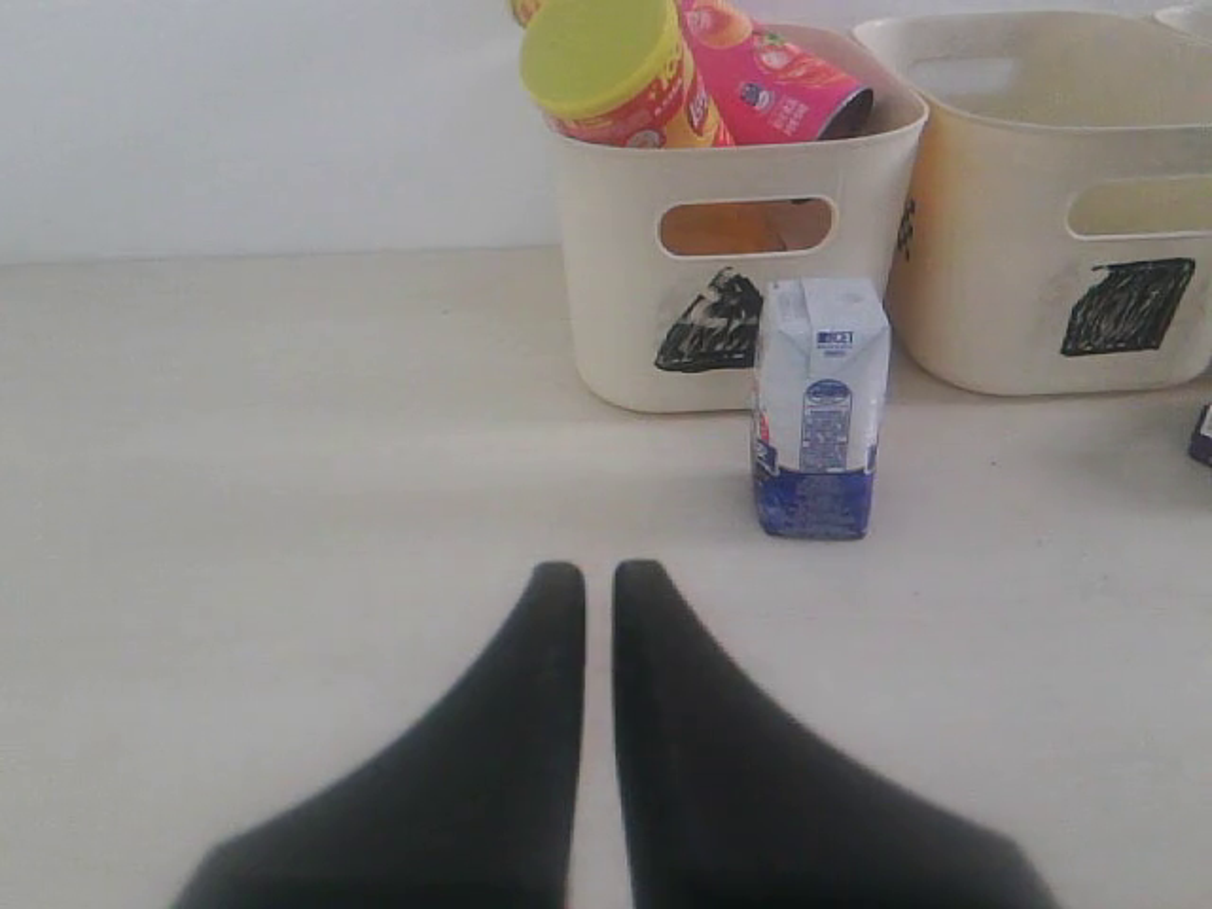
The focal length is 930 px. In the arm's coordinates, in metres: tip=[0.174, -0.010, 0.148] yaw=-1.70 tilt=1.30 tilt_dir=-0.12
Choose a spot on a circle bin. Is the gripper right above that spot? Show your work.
Circle bin: pixel (663, 317)
Where the gripper would land: below the image
Offset right in the image ≈ 0.024 m
Offset up in the image ≈ 0.310 m
Image right, in the arm's axes = (cos(yaw), sin(yaw)) = (cos(-1.70), sin(-1.70)) = (-0.129, -0.992)
Image up, in the arm's axes = (-sin(yaw), cos(yaw)) = (0.992, -0.129)
Move = offset right × image right + offset up × image up = 0.024 × (-0.129, -0.992) + 0.310 × (0.992, -0.129) = (0.304, -0.064) m
New position = tip + move = (0.174, -0.010) + (0.304, -0.064) = (0.478, -0.074) m
Distance to move = √(0.304² + (-0.064)²) = 0.311 m
Lined up (within 0.02 m)? 0.311 ≥ 0.02, so no
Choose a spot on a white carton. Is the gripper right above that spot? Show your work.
White carton: pixel (822, 336)
Where the gripper would land: below the image
Offset right in the image ≈ 0.078 m
Offset up in the image ≈ 0.219 m
Image right, in the arm's axes = (cos(yaw), sin(yaw)) = (cos(-1.70), sin(-1.70)) = (-0.129, -0.992)
Image up, in the arm's axes = (-sin(yaw), cos(yaw)) = (0.992, -0.129)
Move = offset right × image right + offset up × image up = 0.078 × (-0.129, -0.992) + 0.219 × (0.992, -0.129) = (0.207, -0.106) m
New position = tip + move = (0.174, -0.010) + (0.207, -0.106) = (0.381, -0.116) m
Distance to move = √(0.207² + (-0.106)²) = 0.233 m
Lined up (within 0.02 m)? 0.233 ≥ 0.02, so no
